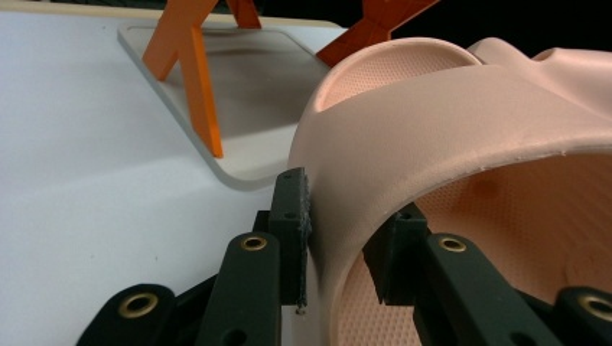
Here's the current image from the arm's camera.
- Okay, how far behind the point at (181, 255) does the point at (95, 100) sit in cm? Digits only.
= 7.2
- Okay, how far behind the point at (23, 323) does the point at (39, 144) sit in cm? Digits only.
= 6.9
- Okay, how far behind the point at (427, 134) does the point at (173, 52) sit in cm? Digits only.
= 16.3
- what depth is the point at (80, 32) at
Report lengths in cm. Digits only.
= 31.9
